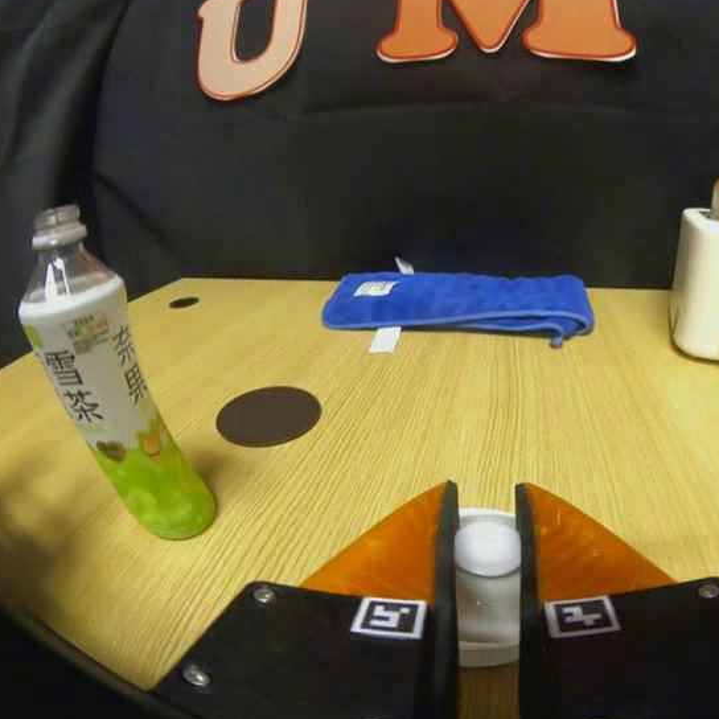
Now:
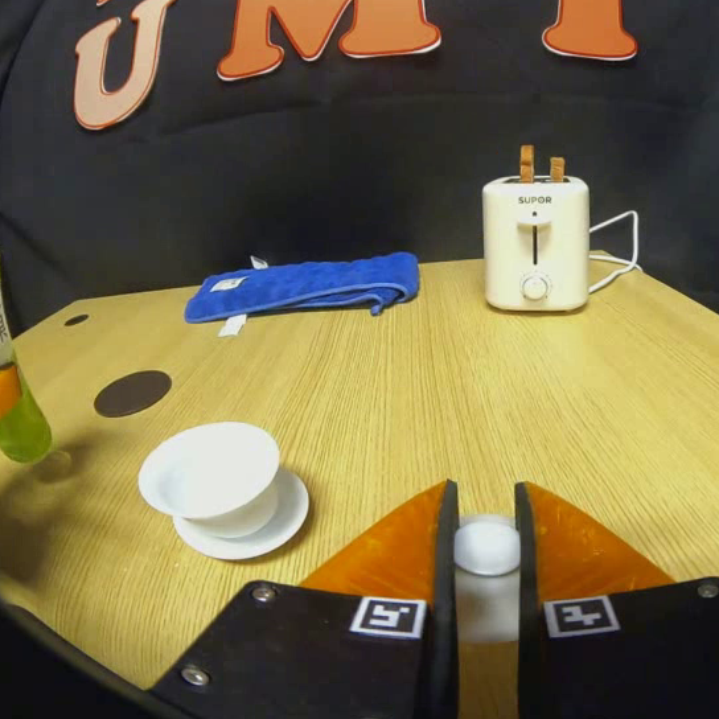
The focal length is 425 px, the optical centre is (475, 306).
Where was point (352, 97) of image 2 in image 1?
[532, 98]
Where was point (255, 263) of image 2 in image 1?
[401, 266]
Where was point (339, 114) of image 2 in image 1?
[519, 115]
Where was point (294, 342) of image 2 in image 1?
[469, 372]
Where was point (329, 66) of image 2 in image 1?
[509, 61]
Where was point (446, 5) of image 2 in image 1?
[637, 13]
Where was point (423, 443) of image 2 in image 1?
[665, 520]
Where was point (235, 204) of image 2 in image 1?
[389, 199]
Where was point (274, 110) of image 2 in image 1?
[439, 101]
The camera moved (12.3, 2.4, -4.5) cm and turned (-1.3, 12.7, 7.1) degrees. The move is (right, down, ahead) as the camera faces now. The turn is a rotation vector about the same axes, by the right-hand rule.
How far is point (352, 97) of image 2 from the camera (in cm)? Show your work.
In image 1: (532, 98)
Lens distortion: too large to triangulate
Estimated depth ≈ 60.1 cm
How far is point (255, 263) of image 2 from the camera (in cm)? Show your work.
In image 1: (401, 266)
Lens distortion: too large to triangulate
Estimated depth ≈ 69.7 cm
